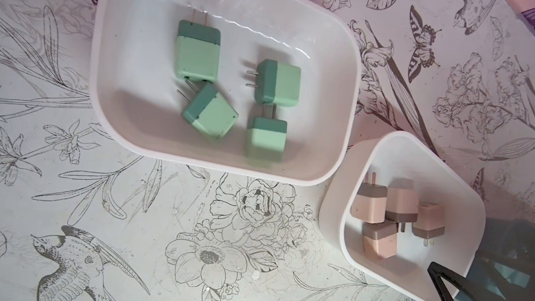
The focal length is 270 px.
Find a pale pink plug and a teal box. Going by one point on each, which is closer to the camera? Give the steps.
Pale pink plug: at (429, 225), depth ≈ 40.7 cm
Teal box: at (197, 37), depth ≈ 26.1 cm
Compare the depths: 26.1 < 40.7
Answer: teal box
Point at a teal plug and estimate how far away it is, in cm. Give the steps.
Position in the image: (277, 84)
Opposite edges: (256, 80), (300, 86)
Span in the image = √((300 − 256)² + (86 − 80)²) = 44 px
Real span ≈ 4.9 cm
Depth = focal length × real span ÷ span in the image = 270 × 4.9 ÷ 44 = 30.1 cm
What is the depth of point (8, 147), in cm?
24.2
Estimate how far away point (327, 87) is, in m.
0.323
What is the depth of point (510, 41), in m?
0.479
